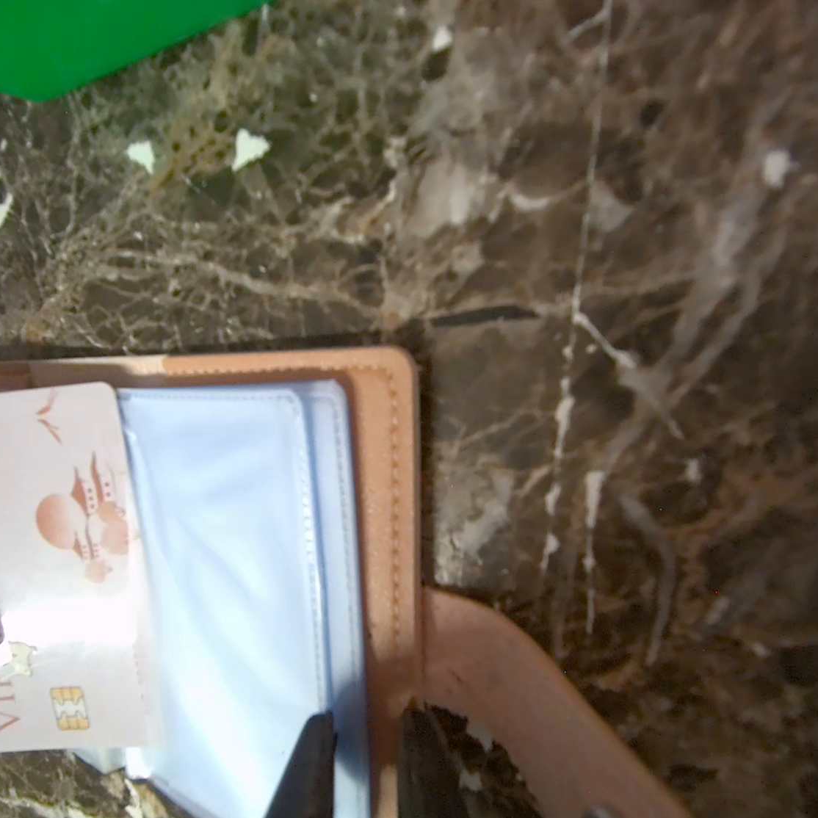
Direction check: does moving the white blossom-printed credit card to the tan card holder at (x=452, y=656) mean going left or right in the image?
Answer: right
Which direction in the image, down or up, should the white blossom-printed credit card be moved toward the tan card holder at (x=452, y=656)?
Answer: down
